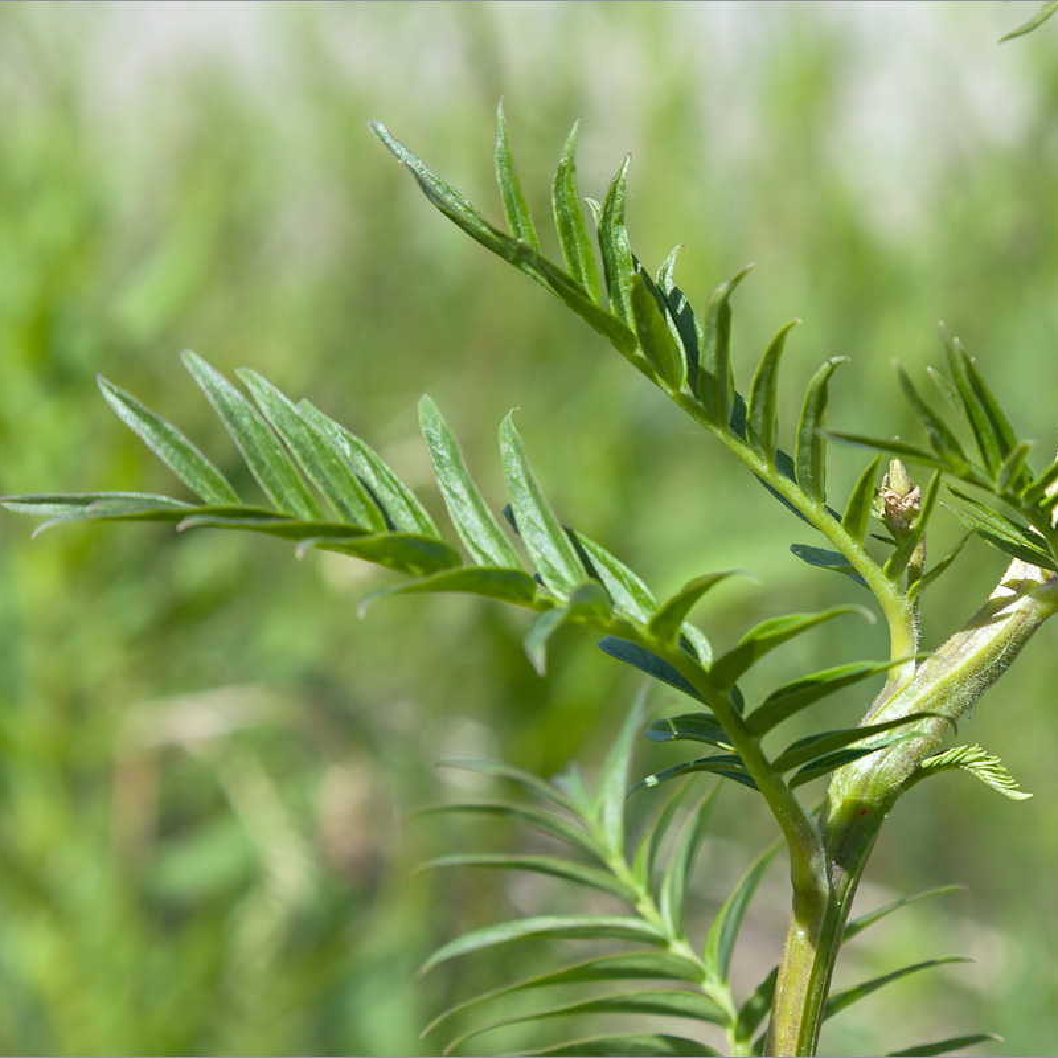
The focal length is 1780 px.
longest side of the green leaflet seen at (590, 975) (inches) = 1
